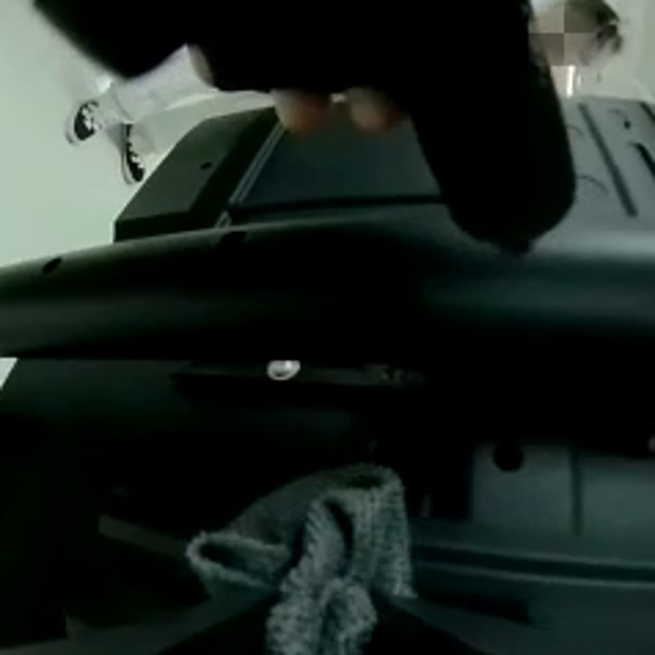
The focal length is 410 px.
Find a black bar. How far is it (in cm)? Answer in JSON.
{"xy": [394, 284], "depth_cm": 11.1}
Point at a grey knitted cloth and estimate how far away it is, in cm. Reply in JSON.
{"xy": [326, 540], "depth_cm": 10.2}
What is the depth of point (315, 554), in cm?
9.9
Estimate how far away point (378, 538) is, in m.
0.104
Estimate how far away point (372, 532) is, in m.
0.104
